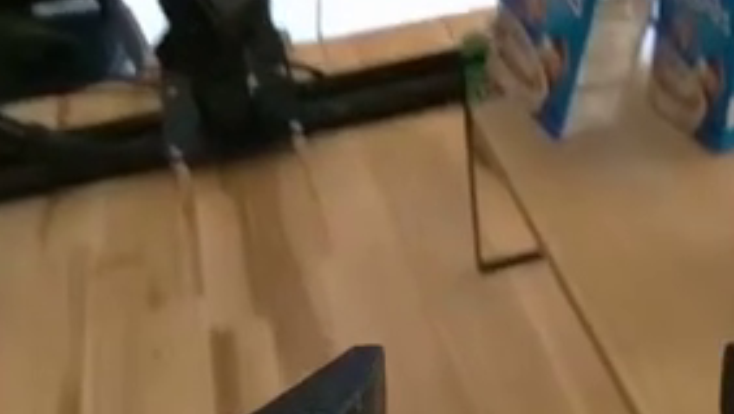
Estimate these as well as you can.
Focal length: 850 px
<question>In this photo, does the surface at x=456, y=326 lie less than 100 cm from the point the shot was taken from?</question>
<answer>Yes</answer>
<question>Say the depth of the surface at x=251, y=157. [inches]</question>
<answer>31.4</answer>
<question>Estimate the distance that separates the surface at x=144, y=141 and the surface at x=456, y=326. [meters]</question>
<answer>0.366</answer>
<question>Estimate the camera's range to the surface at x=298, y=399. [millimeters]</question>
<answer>89</answer>
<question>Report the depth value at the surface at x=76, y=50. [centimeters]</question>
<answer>127.9</answer>
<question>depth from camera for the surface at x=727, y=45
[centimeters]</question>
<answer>43.0</answer>
